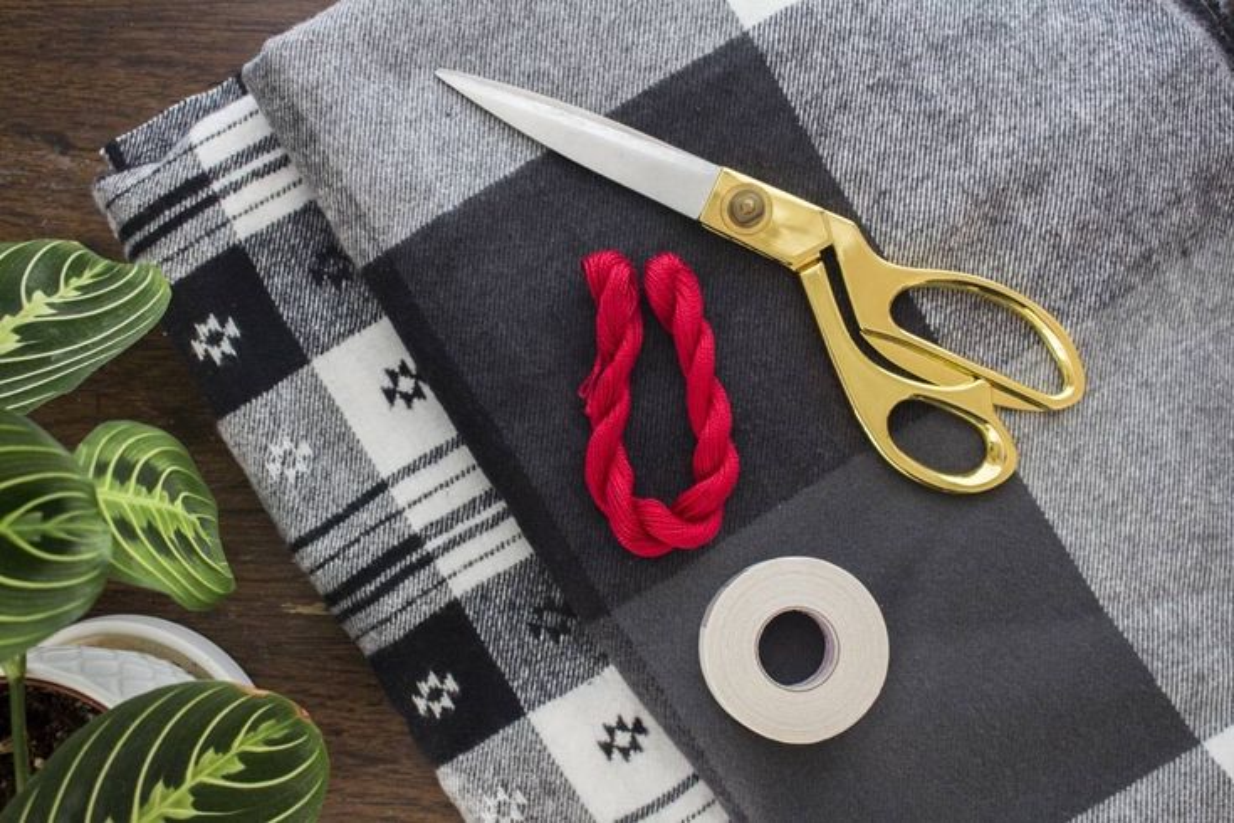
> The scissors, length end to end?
close to 9.2 inches
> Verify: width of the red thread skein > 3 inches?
no
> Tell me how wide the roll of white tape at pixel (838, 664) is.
Just about 2.5 inches.
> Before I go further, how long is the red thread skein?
Estimated 3.9 inches.
